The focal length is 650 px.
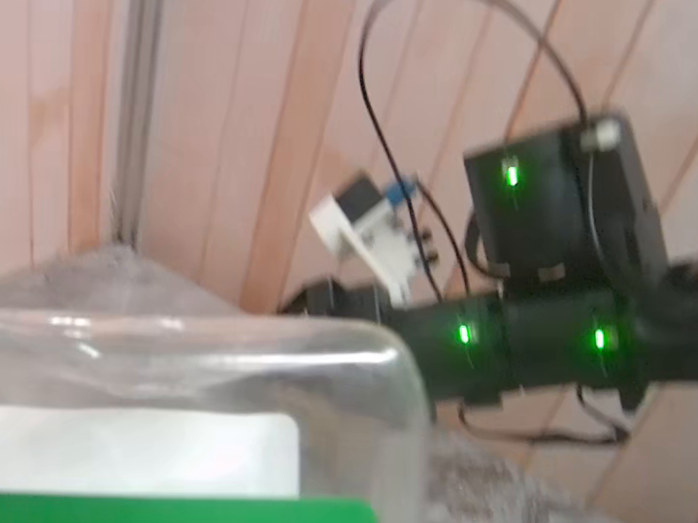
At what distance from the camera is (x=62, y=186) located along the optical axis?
0.819 metres

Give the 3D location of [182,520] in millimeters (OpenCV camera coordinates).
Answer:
(-16, 23, 59)

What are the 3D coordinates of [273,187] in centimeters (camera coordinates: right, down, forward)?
(-10.1, -8.4, 84.0)

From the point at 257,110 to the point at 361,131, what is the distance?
5.23 inches

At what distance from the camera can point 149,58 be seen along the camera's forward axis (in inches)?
33.37

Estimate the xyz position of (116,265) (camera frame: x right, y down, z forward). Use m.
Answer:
(-0.307, 0.003, 0.831)

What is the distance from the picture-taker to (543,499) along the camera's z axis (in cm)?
67.3

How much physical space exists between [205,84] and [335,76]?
0.575 feet

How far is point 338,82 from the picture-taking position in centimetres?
77.7

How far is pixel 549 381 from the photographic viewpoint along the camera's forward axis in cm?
38.3

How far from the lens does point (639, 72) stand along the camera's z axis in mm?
670

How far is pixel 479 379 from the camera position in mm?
386

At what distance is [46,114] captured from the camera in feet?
2.492

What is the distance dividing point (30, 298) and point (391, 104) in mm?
452

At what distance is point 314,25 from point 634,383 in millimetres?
532

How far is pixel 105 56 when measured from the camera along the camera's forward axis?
2.679ft

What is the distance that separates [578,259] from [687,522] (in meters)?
0.469
